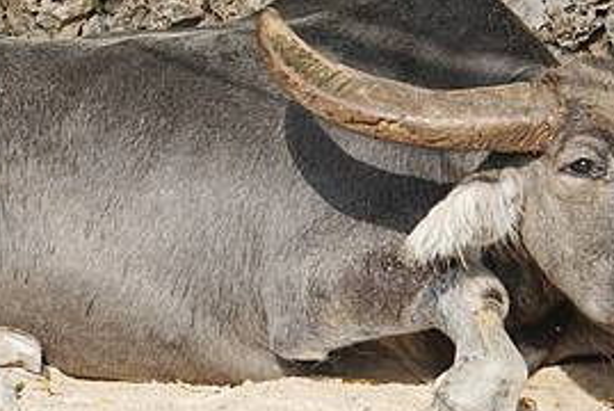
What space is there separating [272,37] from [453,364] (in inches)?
41.3

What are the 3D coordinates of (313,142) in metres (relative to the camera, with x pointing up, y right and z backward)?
(0.17, 0.02, -5.17)

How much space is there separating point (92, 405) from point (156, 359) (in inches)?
15.4

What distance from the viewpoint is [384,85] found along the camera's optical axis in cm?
452

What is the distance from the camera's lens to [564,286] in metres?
4.66

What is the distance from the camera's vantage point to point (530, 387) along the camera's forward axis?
16.3 ft

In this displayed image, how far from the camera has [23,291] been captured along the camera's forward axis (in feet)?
17.5

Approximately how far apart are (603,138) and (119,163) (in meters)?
1.46

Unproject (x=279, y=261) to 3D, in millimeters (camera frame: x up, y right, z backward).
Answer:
(-148, -72, -5084)

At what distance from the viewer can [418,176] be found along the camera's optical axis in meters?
5.02

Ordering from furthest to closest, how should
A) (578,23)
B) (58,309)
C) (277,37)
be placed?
(578,23), (58,309), (277,37)

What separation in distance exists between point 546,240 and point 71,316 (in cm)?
139

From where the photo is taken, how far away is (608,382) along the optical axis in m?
5.05

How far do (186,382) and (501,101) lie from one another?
1252 mm

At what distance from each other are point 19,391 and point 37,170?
69 centimetres

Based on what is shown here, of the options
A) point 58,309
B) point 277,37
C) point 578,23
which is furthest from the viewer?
point 578,23

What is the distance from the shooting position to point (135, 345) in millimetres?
5239

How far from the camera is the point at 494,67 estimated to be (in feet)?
16.8

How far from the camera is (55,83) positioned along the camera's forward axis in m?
5.52

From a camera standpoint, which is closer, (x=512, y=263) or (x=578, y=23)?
(x=512, y=263)

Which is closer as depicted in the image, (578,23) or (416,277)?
(416,277)

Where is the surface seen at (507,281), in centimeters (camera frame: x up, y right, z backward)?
(-20, 52, -493)

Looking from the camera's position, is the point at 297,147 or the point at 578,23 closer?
the point at 297,147
